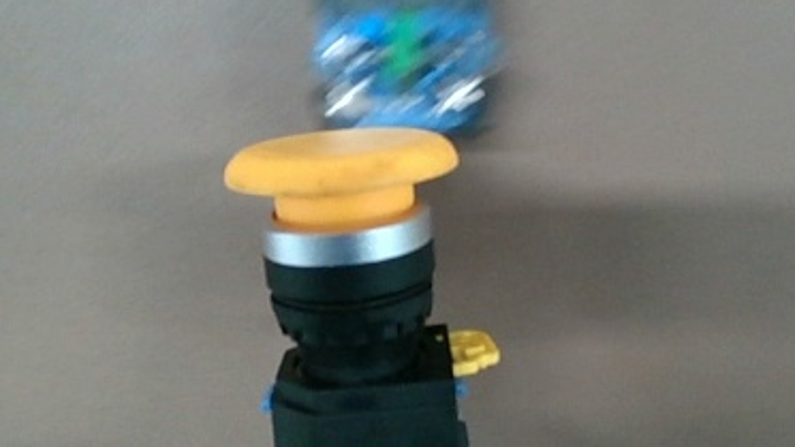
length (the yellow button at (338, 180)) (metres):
0.03
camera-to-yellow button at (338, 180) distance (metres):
0.12
